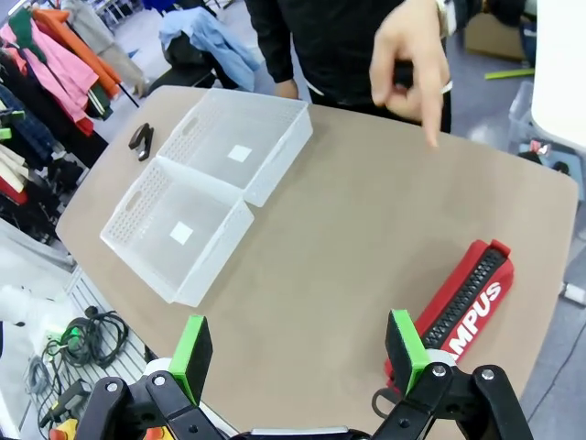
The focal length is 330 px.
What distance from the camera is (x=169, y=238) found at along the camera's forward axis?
652mm

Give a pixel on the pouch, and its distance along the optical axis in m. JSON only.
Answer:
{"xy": [460, 304], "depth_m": 0.322}

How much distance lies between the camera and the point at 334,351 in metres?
0.446

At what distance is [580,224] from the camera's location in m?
0.805

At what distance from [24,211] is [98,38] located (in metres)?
1.634

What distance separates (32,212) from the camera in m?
2.084

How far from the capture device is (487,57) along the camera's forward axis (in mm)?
1745

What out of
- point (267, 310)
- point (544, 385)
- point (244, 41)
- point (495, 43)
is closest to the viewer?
point (267, 310)

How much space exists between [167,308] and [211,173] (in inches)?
11.64

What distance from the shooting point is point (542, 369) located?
956 mm

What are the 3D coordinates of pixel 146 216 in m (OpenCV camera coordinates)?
(-0.331, -0.021, 0.706)

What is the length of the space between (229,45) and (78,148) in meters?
1.162

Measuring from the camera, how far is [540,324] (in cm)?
35.2

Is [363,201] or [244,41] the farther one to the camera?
[244,41]

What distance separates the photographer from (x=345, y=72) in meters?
0.676

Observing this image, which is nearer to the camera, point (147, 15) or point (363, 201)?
point (363, 201)

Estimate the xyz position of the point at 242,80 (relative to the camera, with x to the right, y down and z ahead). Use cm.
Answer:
(-35.0, -100.1, 212.4)

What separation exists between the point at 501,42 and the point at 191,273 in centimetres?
218.0
